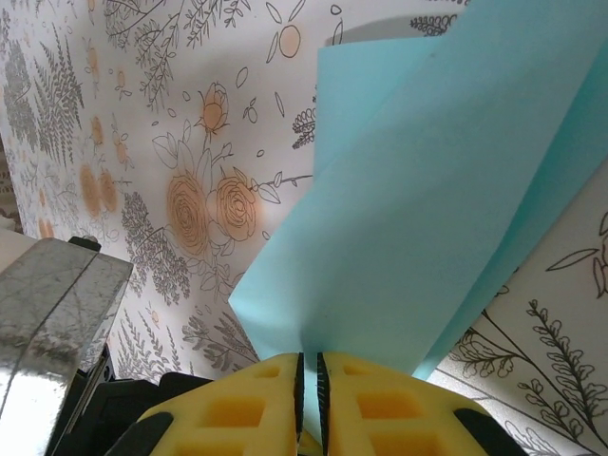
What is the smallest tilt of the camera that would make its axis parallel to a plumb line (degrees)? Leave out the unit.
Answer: 46
